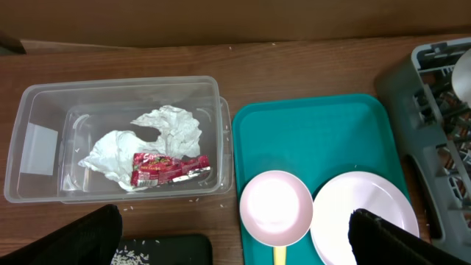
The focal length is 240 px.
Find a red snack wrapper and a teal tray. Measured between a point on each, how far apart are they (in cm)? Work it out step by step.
Red snack wrapper: pixel (159, 169), depth ≈ 42.2 cm
Teal tray: pixel (318, 138), depth ≈ 46.5 cm
Gap in the image plane ≈ 30.0 cm
Depth gap = 46.5 - 42.2 = 4.3 cm
Straight-line distance = √(gap in the image plane² + depth gap²) = √(30.0² + 4.3²) = 30.3 cm
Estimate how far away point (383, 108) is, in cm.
46.7
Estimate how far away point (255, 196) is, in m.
0.414
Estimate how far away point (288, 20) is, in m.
0.464
